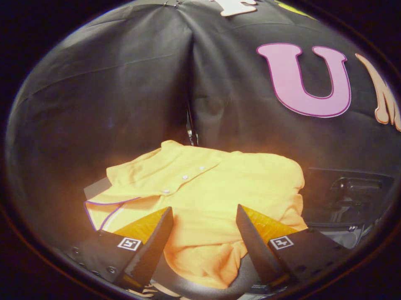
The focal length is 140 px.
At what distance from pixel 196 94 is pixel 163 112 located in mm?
156

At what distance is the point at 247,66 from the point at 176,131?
381 mm

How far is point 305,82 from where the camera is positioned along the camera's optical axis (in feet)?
0.876

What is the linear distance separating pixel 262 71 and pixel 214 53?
7.46 inches

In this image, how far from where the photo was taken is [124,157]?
417 mm

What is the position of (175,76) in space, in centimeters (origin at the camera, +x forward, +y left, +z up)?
(41.5, 9.2, 30.1)

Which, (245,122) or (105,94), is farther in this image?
(245,122)

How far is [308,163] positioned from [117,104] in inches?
27.29

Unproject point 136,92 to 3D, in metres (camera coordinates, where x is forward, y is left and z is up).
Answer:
(0.370, 0.206, 0.214)

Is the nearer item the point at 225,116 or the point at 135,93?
the point at 135,93

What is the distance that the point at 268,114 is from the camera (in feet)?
1.388

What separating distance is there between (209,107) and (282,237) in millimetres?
517

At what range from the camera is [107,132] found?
1.191ft

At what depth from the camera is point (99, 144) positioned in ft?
1.172

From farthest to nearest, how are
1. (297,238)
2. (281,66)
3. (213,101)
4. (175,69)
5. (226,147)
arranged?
(226,147) > (213,101) > (175,69) > (281,66) > (297,238)

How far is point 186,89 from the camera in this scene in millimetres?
477

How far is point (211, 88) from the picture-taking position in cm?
46.6

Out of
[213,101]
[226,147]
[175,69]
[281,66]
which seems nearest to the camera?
[281,66]

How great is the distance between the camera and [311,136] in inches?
13.43

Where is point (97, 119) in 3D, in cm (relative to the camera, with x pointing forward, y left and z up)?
(32.9, 32.3, 11.0)

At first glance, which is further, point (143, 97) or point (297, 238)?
point (143, 97)

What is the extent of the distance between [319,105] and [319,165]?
240 millimetres

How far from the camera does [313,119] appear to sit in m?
0.313
